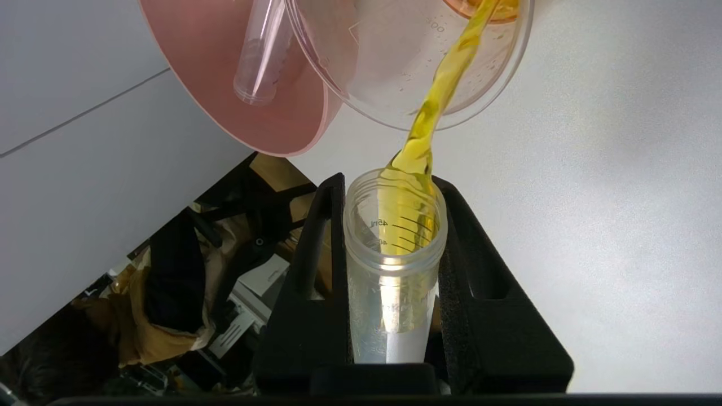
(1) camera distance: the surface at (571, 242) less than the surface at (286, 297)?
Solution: no
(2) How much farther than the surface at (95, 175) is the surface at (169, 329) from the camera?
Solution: ~559 millimetres
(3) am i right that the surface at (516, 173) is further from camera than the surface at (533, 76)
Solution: yes
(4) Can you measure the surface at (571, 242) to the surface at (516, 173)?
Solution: ~65 millimetres
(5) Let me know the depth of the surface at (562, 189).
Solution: ~232 millimetres
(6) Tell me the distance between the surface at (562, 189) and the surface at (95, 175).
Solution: ~494 millimetres
